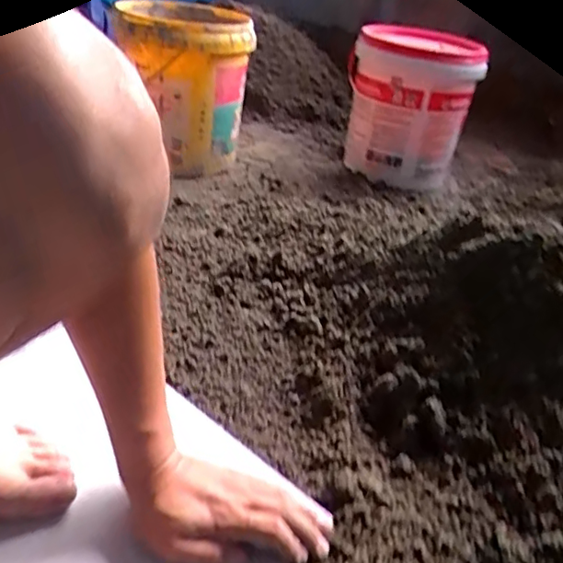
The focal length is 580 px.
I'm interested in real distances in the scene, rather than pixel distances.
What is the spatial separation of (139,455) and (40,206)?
278mm

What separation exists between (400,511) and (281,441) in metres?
0.14

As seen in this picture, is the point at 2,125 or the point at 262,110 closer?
the point at 2,125

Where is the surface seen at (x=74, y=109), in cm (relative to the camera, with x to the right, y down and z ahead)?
(-8.4, -6.9, 23.3)

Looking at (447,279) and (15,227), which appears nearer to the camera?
(15,227)

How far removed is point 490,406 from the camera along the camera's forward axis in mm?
582

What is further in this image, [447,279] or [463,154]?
[463,154]

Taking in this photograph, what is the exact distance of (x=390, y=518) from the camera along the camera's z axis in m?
0.50

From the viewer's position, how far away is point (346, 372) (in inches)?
25.49

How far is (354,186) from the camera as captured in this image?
1.37 meters

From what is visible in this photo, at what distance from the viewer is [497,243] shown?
65.4cm

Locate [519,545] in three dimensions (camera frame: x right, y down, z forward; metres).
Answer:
(0.213, 0.237, 0.516)

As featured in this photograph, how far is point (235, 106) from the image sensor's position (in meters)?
1.34

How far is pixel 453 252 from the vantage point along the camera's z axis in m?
0.69

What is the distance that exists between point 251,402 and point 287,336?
0.13 metres

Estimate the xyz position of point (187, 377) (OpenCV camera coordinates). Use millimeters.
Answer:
(-108, 111, 663)

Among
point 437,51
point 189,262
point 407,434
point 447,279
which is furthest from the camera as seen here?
point 437,51

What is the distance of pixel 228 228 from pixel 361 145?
508mm

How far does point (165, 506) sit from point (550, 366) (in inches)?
16.64

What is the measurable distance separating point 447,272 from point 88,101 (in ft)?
1.70

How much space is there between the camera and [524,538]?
521 millimetres

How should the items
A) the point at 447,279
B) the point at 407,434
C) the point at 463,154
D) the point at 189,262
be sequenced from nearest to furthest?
the point at 407,434 → the point at 447,279 → the point at 189,262 → the point at 463,154

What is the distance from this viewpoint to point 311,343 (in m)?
0.71
